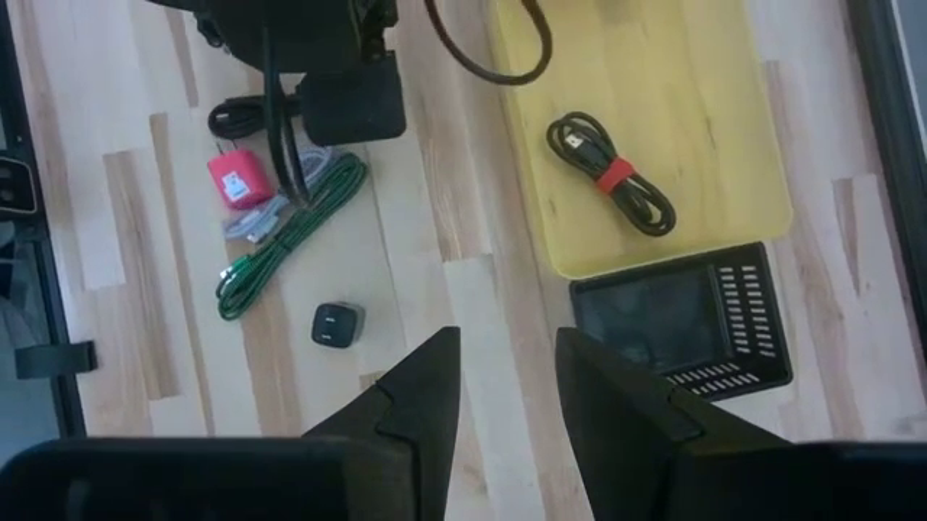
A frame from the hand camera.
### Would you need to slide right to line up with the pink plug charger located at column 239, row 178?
nope

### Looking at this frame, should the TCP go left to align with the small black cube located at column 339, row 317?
yep

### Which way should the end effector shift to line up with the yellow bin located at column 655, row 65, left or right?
right

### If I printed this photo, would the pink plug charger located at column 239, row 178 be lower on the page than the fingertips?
nope

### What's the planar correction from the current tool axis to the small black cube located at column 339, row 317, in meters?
left: 0.106 meters; down: 0.108 meters

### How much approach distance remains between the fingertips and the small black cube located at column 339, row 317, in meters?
~0.223 meters

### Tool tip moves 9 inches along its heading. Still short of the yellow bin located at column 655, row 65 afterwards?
yep

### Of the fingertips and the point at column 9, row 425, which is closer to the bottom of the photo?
the point at column 9, row 425

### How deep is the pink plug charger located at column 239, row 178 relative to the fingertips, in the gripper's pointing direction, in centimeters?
~26.9 centimeters

